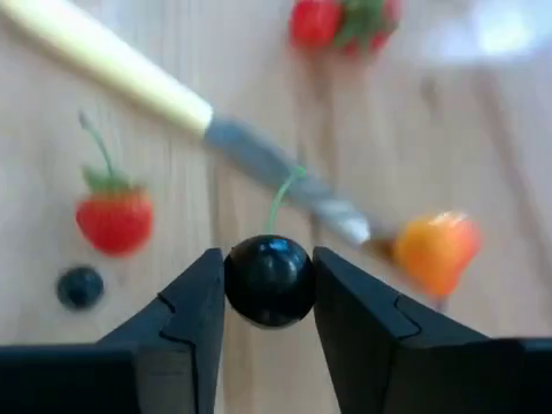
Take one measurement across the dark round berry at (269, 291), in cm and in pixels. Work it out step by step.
Physical size ~ 2.4 cm
Endpoints: (269, 234), (269, 328)
Size in pixels = 328 - 234 = 94 px
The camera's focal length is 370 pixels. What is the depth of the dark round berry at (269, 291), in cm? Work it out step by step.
Depth = focal length * physical size / size in pixels = 370 * 2.4 / 94 = 9.4 cm
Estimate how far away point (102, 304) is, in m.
0.13
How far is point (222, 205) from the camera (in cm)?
15.5
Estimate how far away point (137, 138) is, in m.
0.15
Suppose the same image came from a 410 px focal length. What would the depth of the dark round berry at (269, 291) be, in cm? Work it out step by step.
Depth = focal length * physical size / size in pixels = 410 * 2.4 / 94 = 10.5 cm
